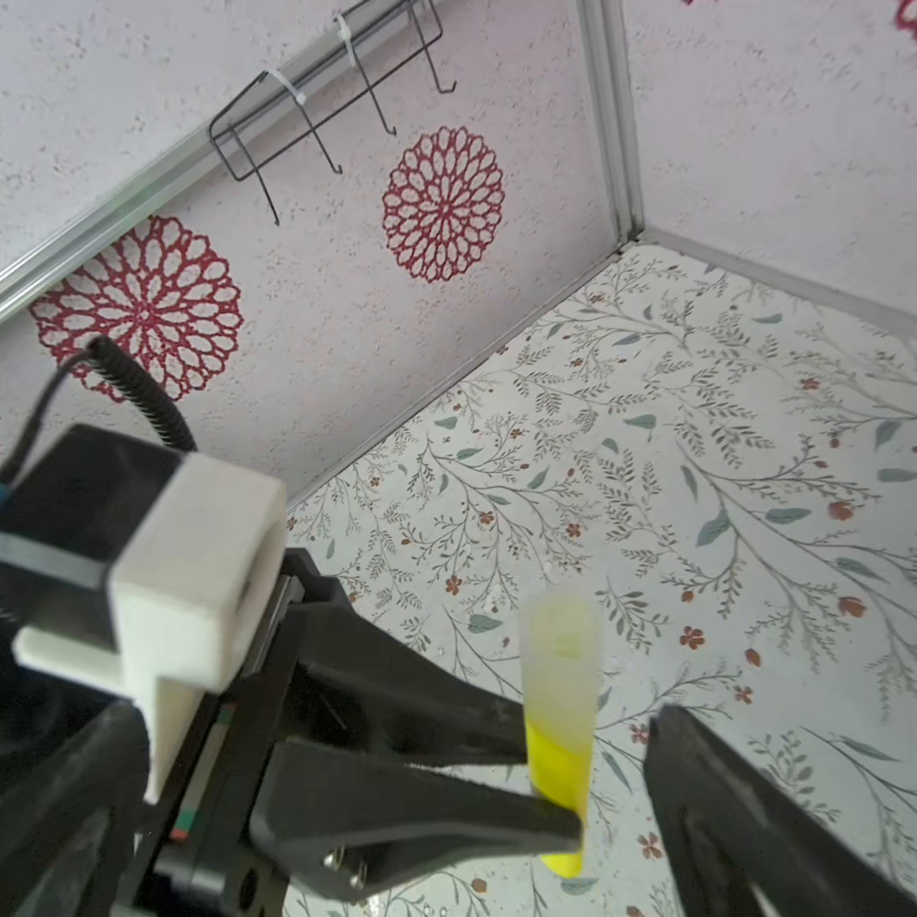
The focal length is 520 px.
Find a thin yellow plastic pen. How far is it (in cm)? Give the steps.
Location: (562, 737)
Endpoints: (524, 712), (595, 712)
Size in the image = 595 - 524 = 71 px
Real size ≈ 1.5 cm
Depth = focal length · real size / size in the image = 520 · 1.5 / 71 = 11.0 cm
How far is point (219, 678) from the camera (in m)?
0.096
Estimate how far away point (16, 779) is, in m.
0.154
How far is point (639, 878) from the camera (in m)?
0.333
